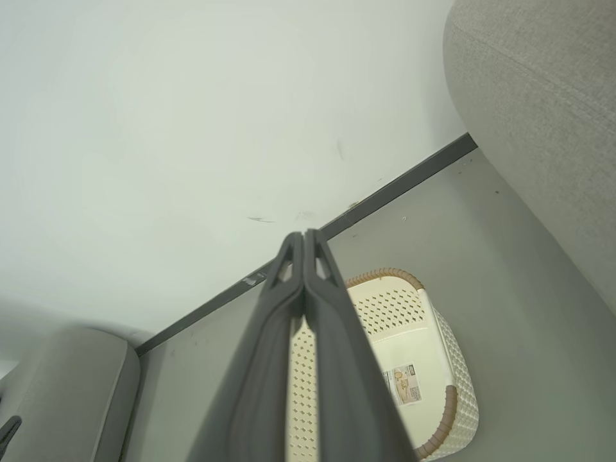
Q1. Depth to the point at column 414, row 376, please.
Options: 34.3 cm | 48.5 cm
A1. 48.5 cm

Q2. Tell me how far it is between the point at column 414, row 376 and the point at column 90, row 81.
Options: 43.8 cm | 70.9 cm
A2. 70.9 cm

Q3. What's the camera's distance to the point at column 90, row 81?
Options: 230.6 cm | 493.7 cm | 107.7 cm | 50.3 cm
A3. 50.3 cm

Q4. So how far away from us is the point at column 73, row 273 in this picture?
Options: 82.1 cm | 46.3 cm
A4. 82.1 cm

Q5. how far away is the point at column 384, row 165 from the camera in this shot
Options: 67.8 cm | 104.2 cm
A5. 67.8 cm

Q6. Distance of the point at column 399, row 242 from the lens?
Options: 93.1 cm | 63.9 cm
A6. 63.9 cm

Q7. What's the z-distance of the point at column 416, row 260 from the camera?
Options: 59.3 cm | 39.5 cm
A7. 59.3 cm

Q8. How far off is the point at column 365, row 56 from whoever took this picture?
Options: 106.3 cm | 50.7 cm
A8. 50.7 cm

